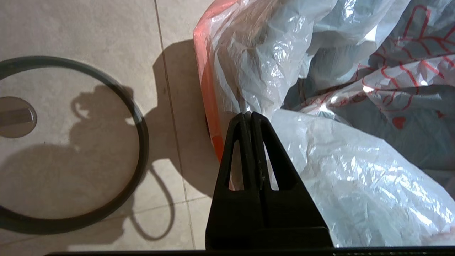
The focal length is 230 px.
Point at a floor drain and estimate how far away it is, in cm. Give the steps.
Pixel: (18, 114)
Opposite edges: (18, 97), (18, 137)
Size in pixels = 137 - 97 = 40 px
Physical size ~ 5.6 cm
Distance from the camera = focal length * physical size / size in pixels = 230 * 5.6 / 40 = 32.2 cm
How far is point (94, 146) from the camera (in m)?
0.356
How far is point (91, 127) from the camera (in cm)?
35.2
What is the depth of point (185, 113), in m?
0.390
